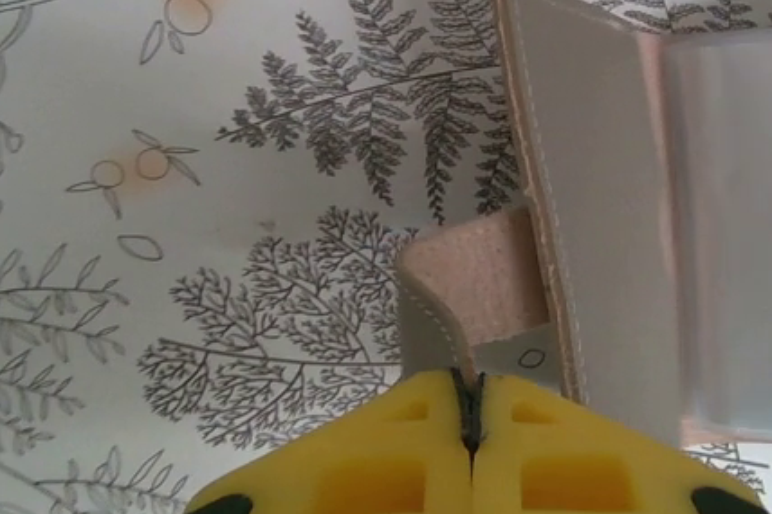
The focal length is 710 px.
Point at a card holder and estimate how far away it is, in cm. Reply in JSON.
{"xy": [765, 244], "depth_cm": 15.9}
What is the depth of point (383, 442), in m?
0.072
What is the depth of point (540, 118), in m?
0.124
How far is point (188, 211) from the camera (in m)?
0.150
